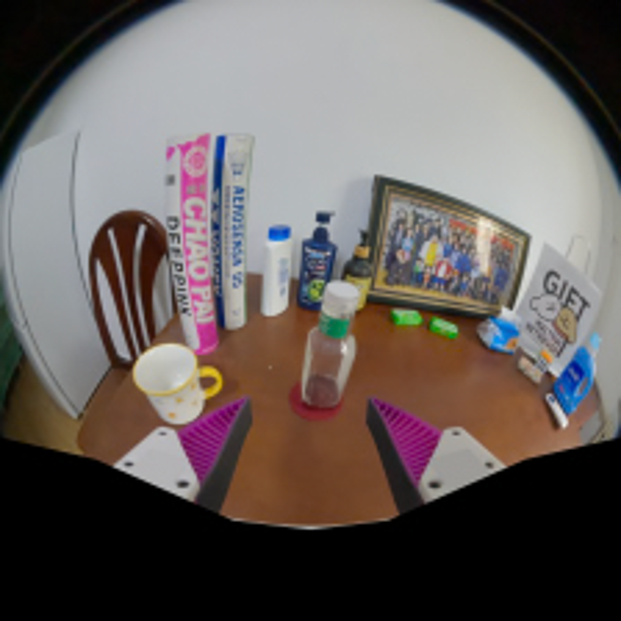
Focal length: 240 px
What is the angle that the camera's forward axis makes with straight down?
57 deg.

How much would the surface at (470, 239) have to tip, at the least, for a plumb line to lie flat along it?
9 deg.

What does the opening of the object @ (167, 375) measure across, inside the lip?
8.6 centimeters.

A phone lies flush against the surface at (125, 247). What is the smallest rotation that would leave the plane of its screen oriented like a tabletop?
82 deg.

